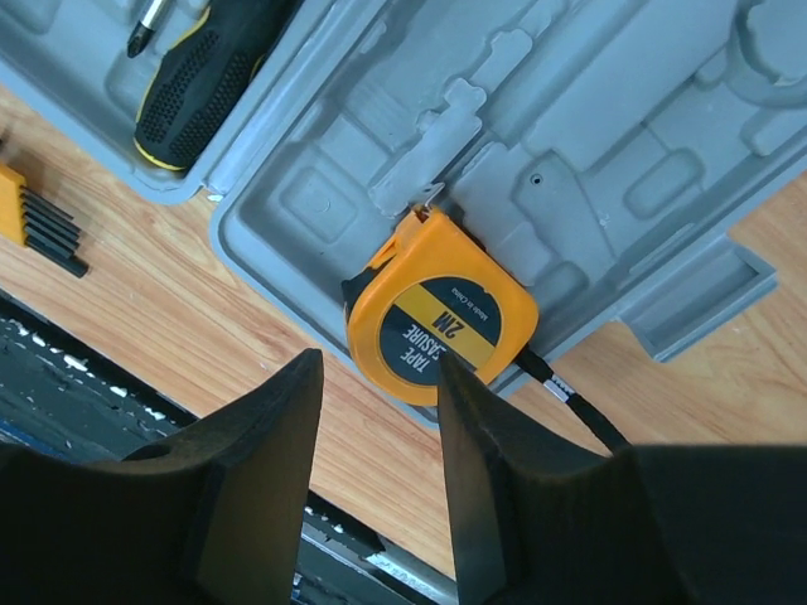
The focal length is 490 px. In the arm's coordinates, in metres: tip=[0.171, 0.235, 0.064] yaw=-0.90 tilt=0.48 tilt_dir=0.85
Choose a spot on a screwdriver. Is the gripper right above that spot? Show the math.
Screwdriver: at (203, 76)
Where the gripper would land: (381, 350)
Gap right in the picture ≈ -0.053 m
Gap up in the picture ≈ 0.081 m
Picture right, in the arm's axes = (cos(yaw), sin(yaw)) = (cos(-0.90), sin(-0.90)) = (0.622, -0.783)
Picture up, in the arm's axes = (-sin(yaw), cos(yaw)) = (0.783, 0.622)
Move = gap right × picture right + gap up × picture up = -0.053 × (0.622, -0.783) + 0.081 × (0.783, 0.622) = (0.030, 0.092) m
New position = tip + move = (0.171, 0.235) + (0.030, 0.092) = (0.201, 0.327) m
Length of the move = √(0.030² + 0.092²) = 0.097 m
Lined up (within 0.02 m)? 0.097 ≥ 0.02, so no
